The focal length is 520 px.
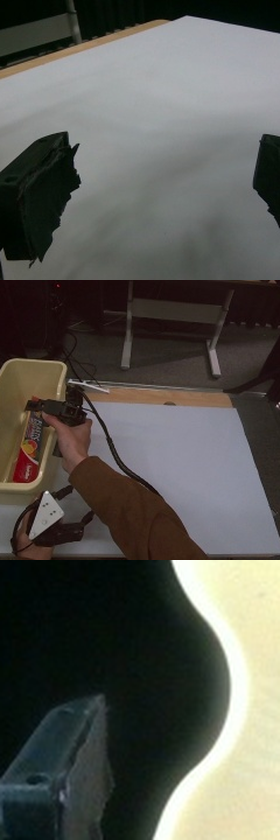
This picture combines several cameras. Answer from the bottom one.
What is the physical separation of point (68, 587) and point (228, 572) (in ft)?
2.370

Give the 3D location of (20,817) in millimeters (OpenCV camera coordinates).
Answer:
(-17, 17, 75)

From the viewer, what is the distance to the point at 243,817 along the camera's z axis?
0.251 metres

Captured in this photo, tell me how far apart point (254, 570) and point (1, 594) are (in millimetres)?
716

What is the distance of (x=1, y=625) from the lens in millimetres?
895

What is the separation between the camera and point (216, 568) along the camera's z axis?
236mm

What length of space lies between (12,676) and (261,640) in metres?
0.724

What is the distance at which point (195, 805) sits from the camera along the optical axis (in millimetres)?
242

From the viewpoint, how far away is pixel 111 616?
3.079 ft

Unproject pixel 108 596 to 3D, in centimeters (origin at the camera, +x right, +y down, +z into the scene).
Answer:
(-5.3, -18.3, 93.7)

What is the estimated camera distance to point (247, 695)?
0.805ft

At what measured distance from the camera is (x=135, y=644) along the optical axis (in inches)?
36.19

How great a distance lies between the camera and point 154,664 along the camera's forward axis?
865 millimetres

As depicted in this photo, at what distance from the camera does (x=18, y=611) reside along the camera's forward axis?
90.3 cm

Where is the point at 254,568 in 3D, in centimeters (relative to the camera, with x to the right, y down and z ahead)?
(5.4, -6.1, 24.1)
